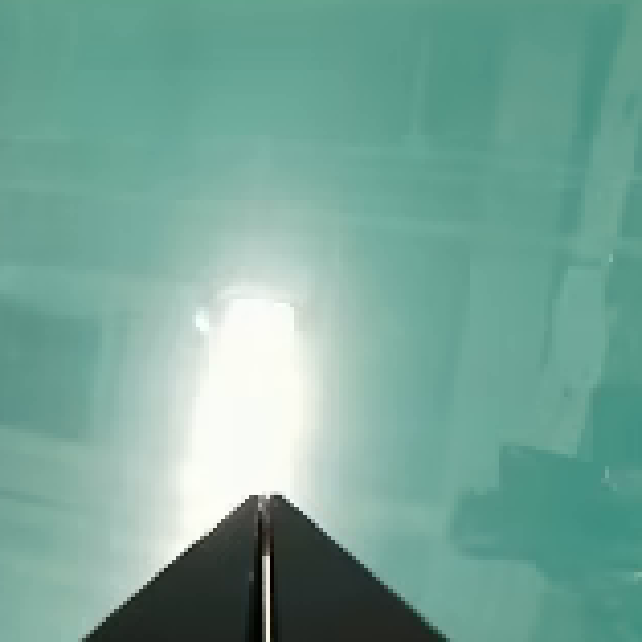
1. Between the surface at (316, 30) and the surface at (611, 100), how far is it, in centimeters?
11.3cm
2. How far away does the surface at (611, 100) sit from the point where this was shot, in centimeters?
35.1cm
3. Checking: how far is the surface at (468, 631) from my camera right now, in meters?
0.347m
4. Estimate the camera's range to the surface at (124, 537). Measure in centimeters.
37.9cm
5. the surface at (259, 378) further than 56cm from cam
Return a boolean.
false
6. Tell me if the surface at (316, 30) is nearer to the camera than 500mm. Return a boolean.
true
